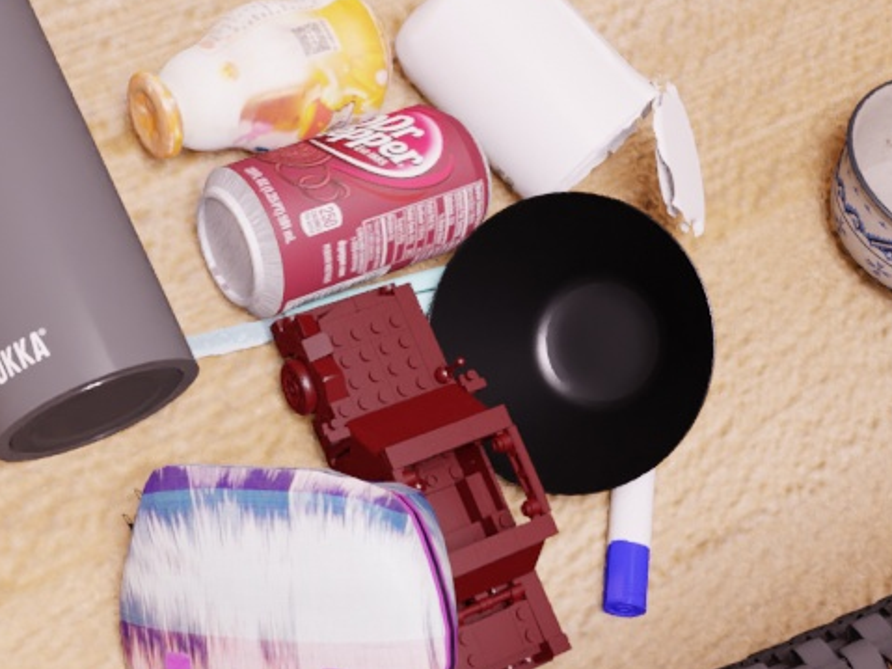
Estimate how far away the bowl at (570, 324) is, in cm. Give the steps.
Edge pixels: (493, 214), (673, 451)
Actual size ~ 12.5 cm
Size in the image = sqrt((673 - 493)**2 + (451 - 214)**2) = 298 px
Focal length ~ 1710 px
Depth = focal length * actual size / size in the image = 1710 * 12.5 / 298 = 71.7 cm
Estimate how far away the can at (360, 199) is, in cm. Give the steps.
Edge pixels: (204, 260), (483, 156)
Actual size ~ 12.4 cm
Size in the image = sqrt((483 - 204)**2 + (260 - 156)**2) = 298 px
Depth = focal length * actual size / size in the image = 1710 * 12.4 / 298 = 71.2 cm
